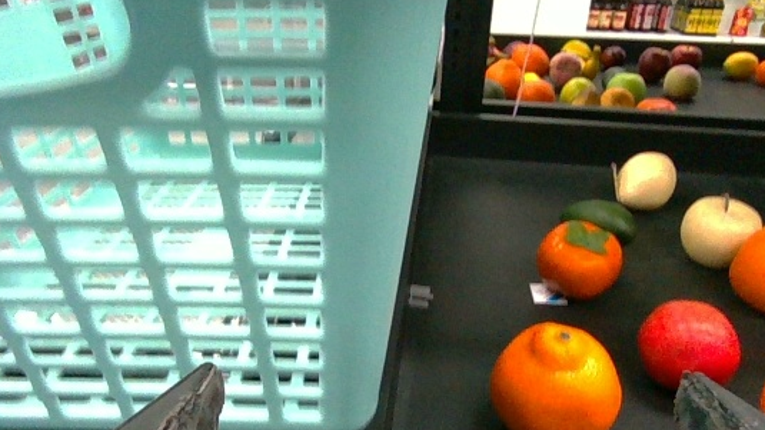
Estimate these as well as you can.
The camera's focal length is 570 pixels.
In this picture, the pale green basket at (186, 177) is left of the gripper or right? Left.
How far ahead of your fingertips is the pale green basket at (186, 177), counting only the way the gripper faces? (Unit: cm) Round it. 6 cm.
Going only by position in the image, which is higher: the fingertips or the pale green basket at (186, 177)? The pale green basket at (186, 177).
